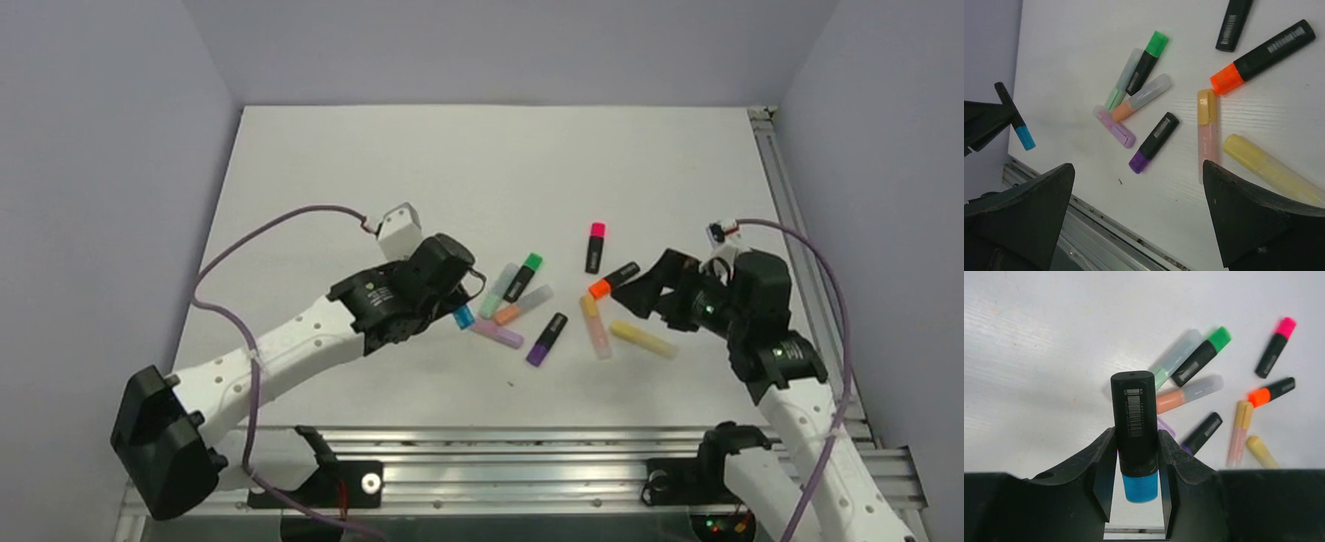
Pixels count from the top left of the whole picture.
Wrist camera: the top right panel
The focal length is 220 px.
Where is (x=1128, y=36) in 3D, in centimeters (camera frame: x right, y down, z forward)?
(-3.0, -17.5, 38.6)

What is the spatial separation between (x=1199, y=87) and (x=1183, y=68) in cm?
3.9

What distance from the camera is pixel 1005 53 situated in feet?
2.385

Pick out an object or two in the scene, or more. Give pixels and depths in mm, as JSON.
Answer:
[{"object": "pale pink pen", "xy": [1206, 152], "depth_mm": 270}, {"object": "peach cap", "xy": [1207, 106], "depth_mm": 268}, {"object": "yellow highlighter", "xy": [1268, 169], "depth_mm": 223}]

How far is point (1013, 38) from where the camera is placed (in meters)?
0.738

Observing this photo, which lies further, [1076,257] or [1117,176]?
[1076,257]

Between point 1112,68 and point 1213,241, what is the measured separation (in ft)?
1.064

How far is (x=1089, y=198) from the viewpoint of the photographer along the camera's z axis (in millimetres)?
440

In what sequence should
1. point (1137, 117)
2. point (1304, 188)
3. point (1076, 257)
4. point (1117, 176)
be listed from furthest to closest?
point (1076, 257), point (1117, 176), point (1137, 117), point (1304, 188)

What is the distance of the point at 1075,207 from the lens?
1.554 feet

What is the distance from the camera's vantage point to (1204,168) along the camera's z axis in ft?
0.469

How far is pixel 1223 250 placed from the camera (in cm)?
10.9

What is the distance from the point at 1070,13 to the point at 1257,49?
45.7 cm

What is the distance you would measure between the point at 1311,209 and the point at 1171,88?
0.269 m

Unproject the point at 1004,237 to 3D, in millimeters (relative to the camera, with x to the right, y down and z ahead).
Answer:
(-48, 34, 76)

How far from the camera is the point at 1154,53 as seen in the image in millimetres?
331

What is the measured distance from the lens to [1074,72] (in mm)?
495

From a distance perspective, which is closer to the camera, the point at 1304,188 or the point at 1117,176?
the point at 1304,188
